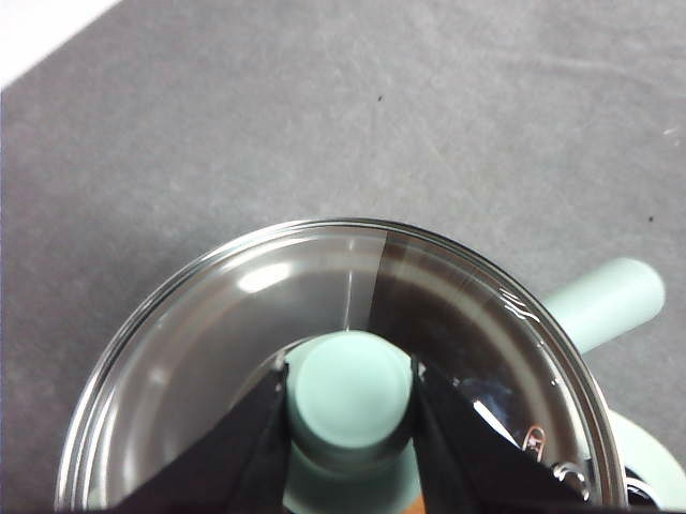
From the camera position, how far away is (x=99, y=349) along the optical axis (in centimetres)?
31.6

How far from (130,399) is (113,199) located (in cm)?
26.4

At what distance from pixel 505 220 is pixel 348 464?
12.27 inches

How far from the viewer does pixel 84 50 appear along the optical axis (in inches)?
17.66

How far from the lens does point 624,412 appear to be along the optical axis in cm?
31.2

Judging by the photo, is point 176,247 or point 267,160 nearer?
point 176,247

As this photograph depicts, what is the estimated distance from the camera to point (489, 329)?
0.547ft

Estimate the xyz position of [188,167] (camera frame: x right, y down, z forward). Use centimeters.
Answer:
(-13.0, -7.2, 39.0)

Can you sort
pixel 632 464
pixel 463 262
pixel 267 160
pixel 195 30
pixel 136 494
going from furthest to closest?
pixel 195 30
pixel 267 160
pixel 632 464
pixel 463 262
pixel 136 494

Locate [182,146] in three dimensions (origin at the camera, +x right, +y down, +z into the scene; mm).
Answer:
(-138, -91, 400)

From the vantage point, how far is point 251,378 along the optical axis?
0.571 feet

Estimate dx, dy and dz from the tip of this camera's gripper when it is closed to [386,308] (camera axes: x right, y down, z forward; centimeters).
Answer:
(1.2, -1.0, 5.8)

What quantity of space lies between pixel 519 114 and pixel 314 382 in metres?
0.396

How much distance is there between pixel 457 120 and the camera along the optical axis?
42.6cm

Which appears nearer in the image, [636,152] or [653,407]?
[653,407]

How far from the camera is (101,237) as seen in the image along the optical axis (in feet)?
1.167

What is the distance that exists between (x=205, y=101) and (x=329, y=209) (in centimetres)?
15.5

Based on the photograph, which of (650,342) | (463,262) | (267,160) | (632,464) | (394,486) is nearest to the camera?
(394,486)

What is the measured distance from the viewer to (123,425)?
14.7 cm

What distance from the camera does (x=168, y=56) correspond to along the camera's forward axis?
44.9 centimetres

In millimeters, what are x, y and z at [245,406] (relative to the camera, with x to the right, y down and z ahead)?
(-21, 29, 96)

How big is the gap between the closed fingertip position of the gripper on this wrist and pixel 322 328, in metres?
0.060

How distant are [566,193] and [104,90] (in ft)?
1.311

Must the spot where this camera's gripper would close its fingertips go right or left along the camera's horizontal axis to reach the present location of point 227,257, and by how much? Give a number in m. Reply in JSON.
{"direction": "left", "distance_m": 0.044}

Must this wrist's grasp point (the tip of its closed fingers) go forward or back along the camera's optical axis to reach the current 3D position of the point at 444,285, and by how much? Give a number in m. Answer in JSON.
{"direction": "forward", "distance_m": 0.052}

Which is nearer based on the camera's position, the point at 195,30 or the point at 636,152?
the point at 636,152

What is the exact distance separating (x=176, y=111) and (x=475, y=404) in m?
0.361
